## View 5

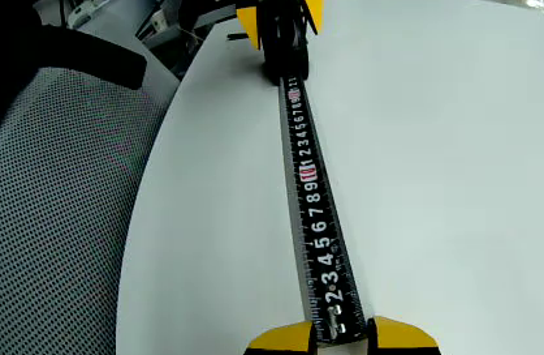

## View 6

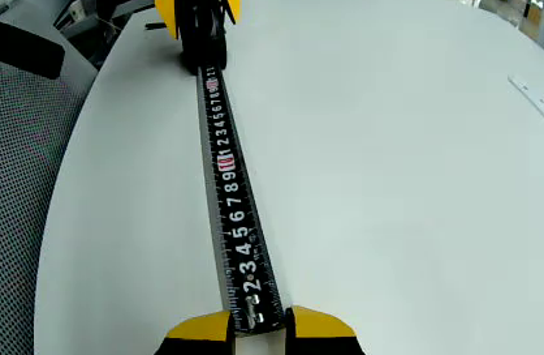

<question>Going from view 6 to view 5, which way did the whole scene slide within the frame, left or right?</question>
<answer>right</answer>
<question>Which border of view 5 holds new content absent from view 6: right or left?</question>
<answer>left</answer>
